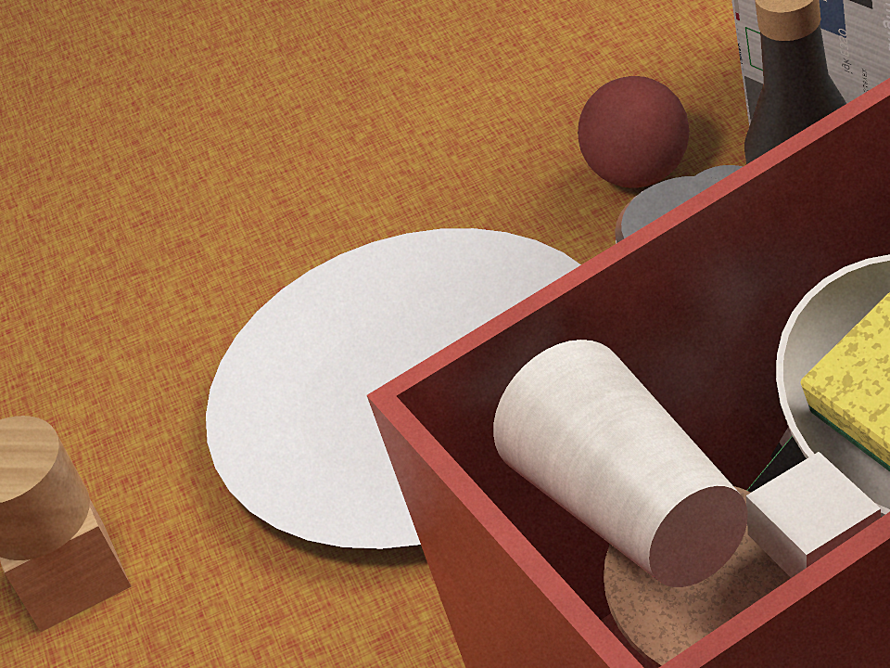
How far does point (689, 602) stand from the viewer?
79.8 centimetres

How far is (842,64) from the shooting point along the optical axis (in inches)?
42.58

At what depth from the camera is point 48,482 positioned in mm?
998

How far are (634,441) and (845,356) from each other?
0.118m

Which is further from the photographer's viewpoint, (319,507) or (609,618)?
(319,507)

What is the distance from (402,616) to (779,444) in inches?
8.55

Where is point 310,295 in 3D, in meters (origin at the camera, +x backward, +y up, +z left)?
(-1.177, 0.023, 0.082)

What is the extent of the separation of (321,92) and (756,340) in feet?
1.677

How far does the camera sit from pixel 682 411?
36.26 inches

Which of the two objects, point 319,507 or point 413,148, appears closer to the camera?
point 319,507

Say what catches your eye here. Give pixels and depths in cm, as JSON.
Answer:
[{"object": "block", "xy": [807, 513], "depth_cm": 77.8}]

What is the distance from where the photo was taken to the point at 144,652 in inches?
40.57

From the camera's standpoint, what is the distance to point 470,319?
114.7 centimetres

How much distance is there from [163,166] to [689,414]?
526mm

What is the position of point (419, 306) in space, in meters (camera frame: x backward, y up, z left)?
(-1.164, 0.016, 0.015)

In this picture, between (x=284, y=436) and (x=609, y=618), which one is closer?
(x=609, y=618)

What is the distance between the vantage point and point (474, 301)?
3.791 ft

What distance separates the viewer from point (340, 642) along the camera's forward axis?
1.007 m
